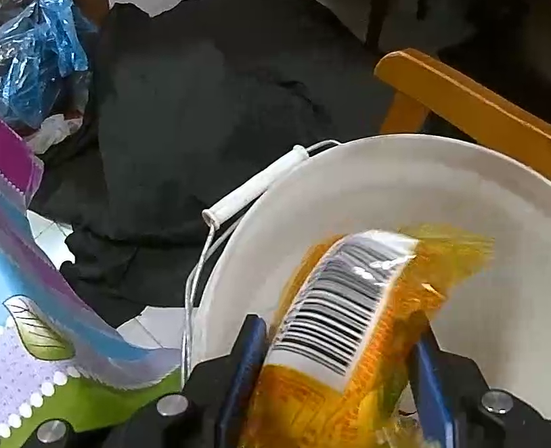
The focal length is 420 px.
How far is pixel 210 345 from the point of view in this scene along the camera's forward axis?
16.0 centimetres

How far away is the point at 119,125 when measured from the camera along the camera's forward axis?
0.753 m

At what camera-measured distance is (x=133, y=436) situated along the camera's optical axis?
0.219 ft

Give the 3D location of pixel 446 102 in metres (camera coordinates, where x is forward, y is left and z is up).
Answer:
(0.273, -0.121, 0.089)

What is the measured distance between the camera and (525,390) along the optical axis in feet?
0.819

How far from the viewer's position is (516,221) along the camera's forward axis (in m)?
0.231

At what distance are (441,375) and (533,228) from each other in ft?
0.637

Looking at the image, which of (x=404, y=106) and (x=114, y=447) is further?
(x=404, y=106)

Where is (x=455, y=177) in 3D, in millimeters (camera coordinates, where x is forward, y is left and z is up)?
(232, -107, 28)

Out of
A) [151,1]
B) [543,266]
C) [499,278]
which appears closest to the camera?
[543,266]

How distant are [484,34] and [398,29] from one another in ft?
1.140

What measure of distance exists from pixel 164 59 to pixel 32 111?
0.306m

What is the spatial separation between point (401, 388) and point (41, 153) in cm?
93.7

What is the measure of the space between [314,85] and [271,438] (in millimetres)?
827

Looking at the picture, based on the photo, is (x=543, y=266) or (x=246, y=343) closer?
(x=246, y=343)

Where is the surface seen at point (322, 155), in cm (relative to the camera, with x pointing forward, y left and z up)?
(20.2, -2.3, 3.4)

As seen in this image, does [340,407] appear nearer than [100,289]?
Yes

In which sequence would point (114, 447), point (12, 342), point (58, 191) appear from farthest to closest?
1. point (58, 191)
2. point (12, 342)
3. point (114, 447)

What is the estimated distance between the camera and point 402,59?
278 millimetres

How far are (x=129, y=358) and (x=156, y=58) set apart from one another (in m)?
0.692

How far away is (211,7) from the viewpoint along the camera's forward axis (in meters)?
1.010

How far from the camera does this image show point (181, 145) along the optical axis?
0.718 meters

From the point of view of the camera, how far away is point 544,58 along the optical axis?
2.620ft
